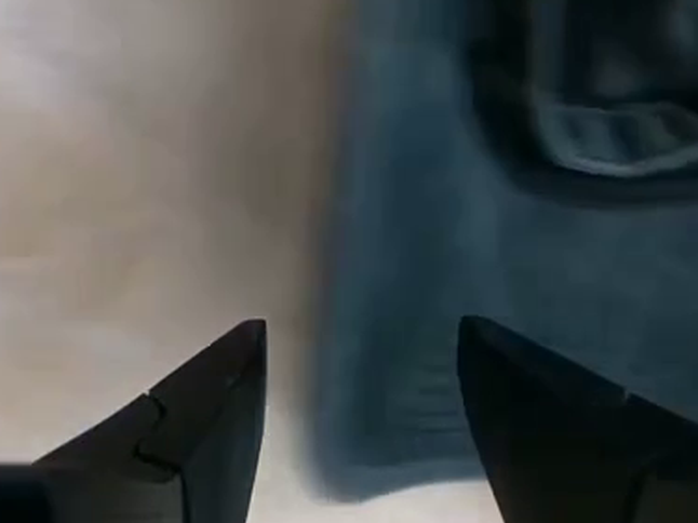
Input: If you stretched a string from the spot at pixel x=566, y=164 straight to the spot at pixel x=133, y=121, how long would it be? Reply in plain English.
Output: Just about 97 millimetres.
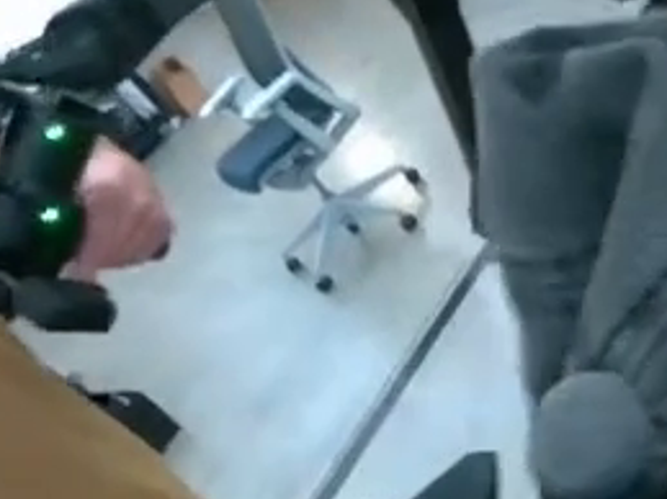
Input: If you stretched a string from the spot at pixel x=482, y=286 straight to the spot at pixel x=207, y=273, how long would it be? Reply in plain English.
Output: Just about 2175 millimetres.
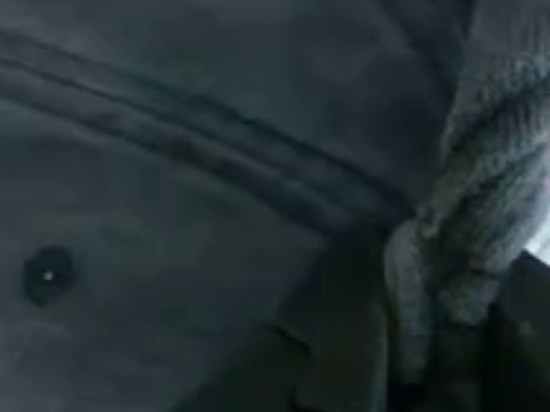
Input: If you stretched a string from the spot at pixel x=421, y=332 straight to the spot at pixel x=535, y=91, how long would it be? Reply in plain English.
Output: Just about 27 millimetres.
